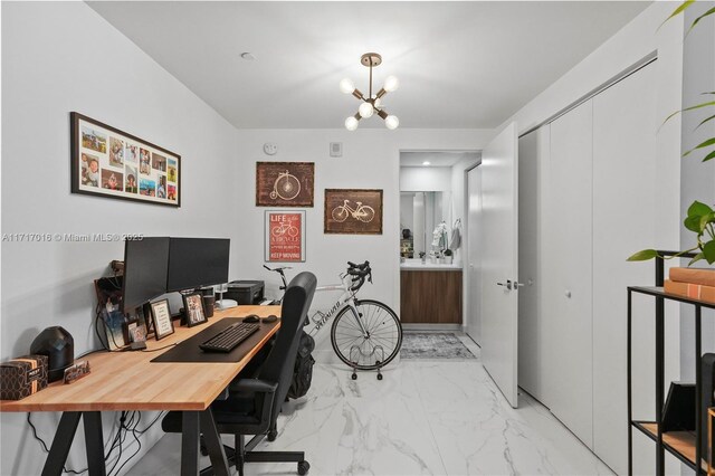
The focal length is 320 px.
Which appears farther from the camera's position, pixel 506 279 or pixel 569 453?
pixel 506 279

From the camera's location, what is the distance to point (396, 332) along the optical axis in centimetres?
340

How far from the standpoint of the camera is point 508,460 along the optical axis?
195 cm

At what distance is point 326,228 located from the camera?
137 inches

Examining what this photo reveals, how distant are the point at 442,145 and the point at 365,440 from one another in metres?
2.88

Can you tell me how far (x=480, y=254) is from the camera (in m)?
3.61

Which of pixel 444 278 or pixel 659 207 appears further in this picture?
pixel 444 278

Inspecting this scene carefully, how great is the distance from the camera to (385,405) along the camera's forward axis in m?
2.59

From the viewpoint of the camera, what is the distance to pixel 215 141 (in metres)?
2.98

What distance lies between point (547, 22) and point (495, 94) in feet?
2.90

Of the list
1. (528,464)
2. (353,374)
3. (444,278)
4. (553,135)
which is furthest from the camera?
(444,278)

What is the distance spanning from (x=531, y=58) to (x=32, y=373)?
9.86 feet

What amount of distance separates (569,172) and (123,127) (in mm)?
2867

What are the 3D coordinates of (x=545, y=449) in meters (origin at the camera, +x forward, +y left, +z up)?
(2.05, -1.22, -1.37)

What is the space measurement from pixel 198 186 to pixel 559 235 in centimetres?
289

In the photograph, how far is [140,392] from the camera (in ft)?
3.87

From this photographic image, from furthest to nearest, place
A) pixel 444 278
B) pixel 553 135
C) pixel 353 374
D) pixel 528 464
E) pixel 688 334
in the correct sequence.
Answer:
pixel 444 278 > pixel 353 374 > pixel 553 135 > pixel 528 464 > pixel 688 334

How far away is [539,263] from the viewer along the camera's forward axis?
2557 mm

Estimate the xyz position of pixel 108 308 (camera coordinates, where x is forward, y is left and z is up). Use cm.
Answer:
(164, 129, -37)

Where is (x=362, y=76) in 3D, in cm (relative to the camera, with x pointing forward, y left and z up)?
(228, -4, 117)

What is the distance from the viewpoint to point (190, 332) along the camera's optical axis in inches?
77.4

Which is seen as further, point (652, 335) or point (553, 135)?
point (553, 135)

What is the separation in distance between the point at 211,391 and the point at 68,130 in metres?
1.40
